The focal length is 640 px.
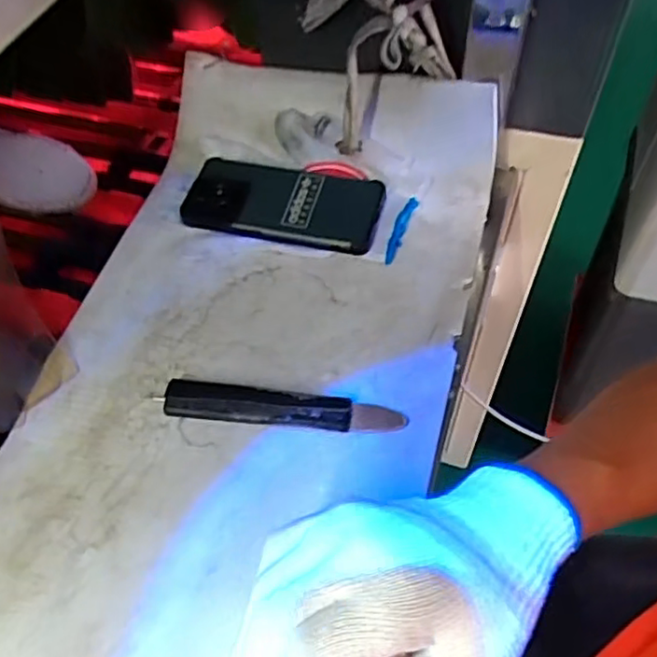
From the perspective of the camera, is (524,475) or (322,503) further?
(322,503)

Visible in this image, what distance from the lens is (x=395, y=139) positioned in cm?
56.7

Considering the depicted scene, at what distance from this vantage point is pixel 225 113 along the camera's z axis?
621 mm

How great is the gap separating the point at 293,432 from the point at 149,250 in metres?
0.214

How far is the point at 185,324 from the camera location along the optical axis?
50.0cm

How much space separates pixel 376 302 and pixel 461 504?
0.763ft

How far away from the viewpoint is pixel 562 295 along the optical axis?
1.433 metres

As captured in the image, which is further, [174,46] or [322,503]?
[174,46]

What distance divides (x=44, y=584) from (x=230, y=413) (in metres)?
0.158

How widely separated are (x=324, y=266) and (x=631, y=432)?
0.269 metres

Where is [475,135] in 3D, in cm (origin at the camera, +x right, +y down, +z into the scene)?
(12.2, -15.9, 54.9)

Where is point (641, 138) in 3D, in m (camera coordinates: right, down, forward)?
(0.451, -0.271, 0.953)

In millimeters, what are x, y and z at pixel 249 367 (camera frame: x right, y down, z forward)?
(-59, 30, 473)

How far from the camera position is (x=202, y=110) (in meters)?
0.617

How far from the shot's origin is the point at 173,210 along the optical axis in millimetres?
565

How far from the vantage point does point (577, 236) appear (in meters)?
1.277

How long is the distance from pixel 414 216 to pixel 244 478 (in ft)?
0.897

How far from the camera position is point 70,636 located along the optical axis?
0.361 metres

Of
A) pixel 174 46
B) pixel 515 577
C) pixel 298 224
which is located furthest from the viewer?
pixel 174 46

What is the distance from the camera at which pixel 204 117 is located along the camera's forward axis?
2.017ft

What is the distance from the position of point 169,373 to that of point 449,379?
0.207 m

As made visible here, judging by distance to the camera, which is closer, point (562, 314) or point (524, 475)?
point (524, 475)

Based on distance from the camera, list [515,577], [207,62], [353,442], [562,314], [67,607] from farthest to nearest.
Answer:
1. [562,314]
2. [207,62]
3. [353,442]
4. [67,607]
5. [515,577]
